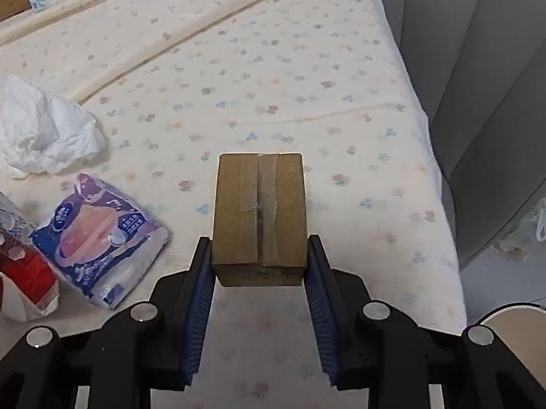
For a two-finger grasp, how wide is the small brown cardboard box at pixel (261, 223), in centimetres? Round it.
Around 3 cm across.
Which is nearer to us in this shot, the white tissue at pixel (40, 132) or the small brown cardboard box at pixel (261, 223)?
Looks like the small brown cardboard box.
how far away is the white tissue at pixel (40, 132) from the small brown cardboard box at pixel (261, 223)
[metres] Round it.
Close to 0.17 m.
